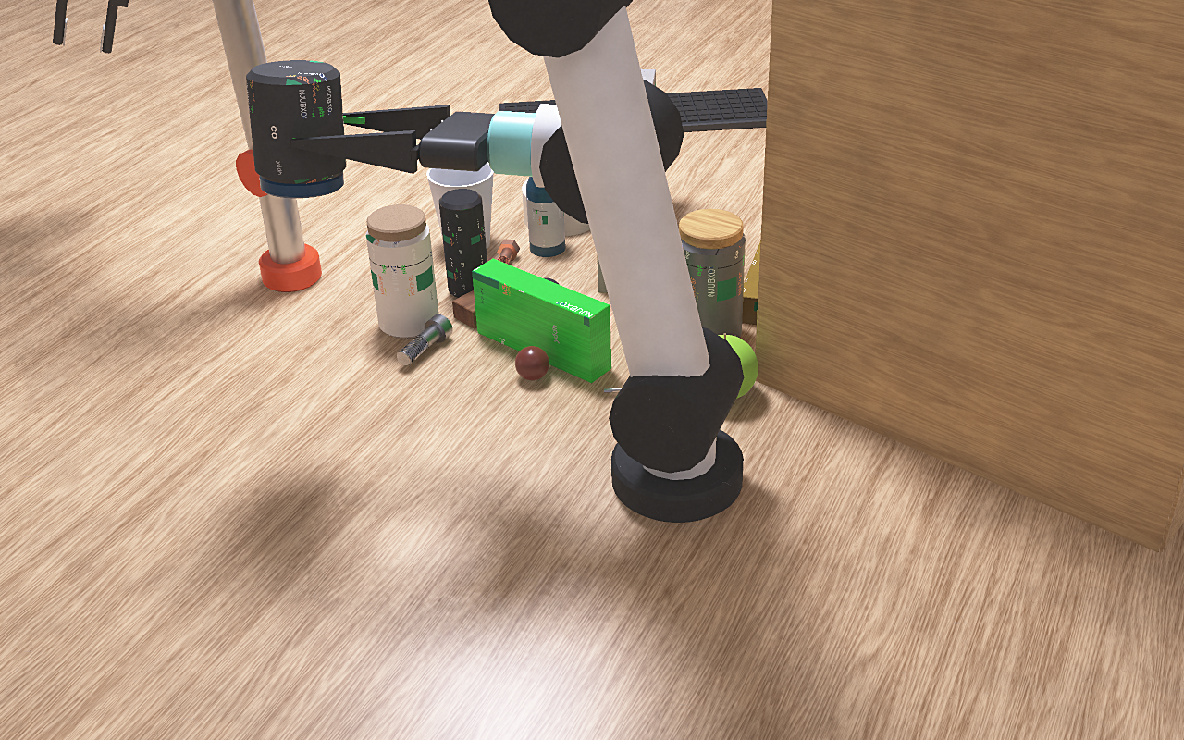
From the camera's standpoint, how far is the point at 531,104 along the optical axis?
2.15m

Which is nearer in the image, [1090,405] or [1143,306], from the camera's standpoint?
[1143,306]

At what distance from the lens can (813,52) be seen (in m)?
1.26

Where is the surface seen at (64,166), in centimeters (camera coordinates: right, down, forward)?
(-81.6, -31.6, 204.5)

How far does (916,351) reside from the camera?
1344mm

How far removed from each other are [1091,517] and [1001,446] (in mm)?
108

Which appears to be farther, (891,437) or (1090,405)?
(891,437)

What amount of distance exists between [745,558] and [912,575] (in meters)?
0.16

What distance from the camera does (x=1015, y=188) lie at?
3.891 ft

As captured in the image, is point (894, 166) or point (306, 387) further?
point (306, 387)

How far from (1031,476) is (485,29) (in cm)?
152.6

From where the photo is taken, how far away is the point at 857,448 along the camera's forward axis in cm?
140.8

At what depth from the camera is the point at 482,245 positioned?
164.9 centimetres

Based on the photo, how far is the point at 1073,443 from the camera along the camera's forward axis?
1.27m

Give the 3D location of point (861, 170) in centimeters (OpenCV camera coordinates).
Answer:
(26.2, -19.4, 128.7)

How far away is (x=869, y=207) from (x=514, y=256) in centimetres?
59.0

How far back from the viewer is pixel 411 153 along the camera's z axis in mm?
1218
